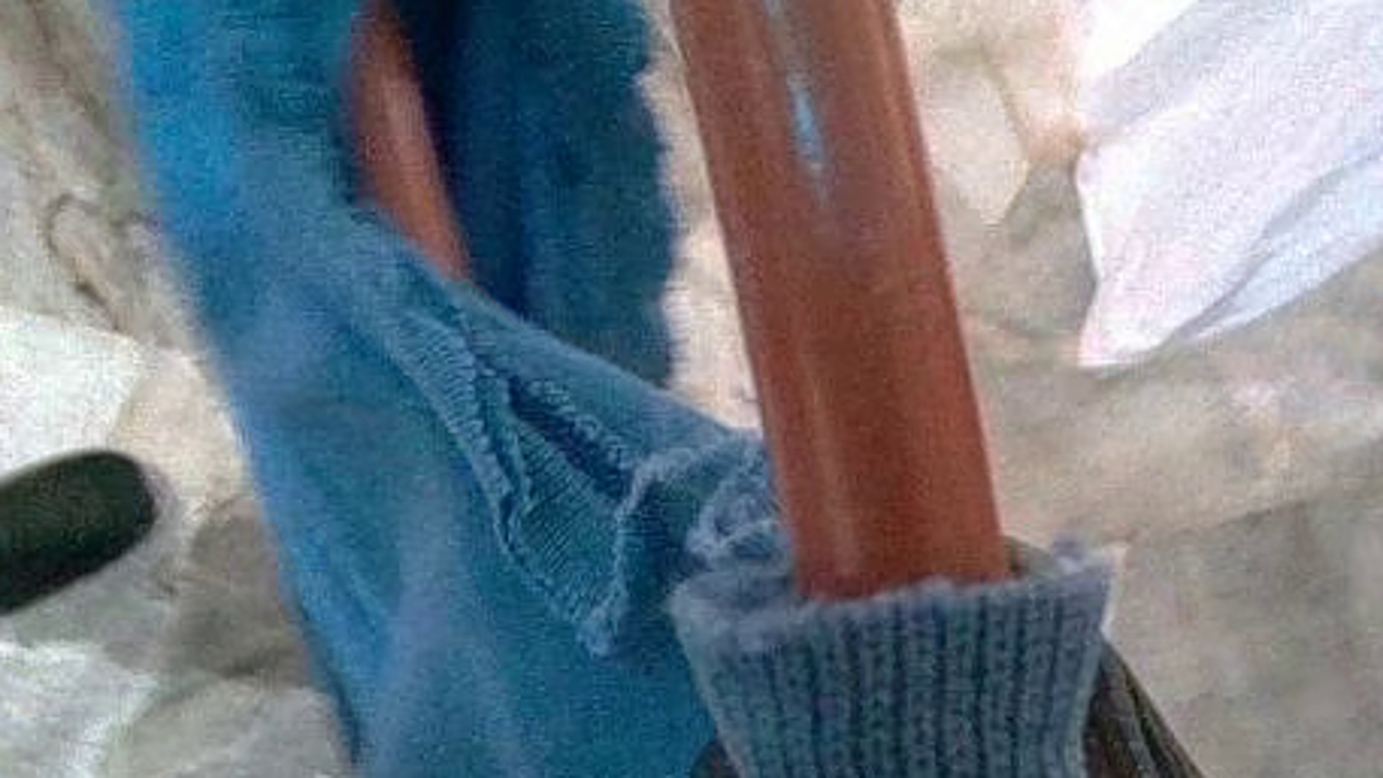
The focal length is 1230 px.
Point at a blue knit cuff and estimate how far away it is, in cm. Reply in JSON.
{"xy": [903, 725], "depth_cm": 5.8}
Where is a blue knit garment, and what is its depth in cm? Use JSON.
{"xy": [491, 504], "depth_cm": 11.0}
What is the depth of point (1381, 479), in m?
0.901
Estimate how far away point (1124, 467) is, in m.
0.850
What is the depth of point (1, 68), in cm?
71.8
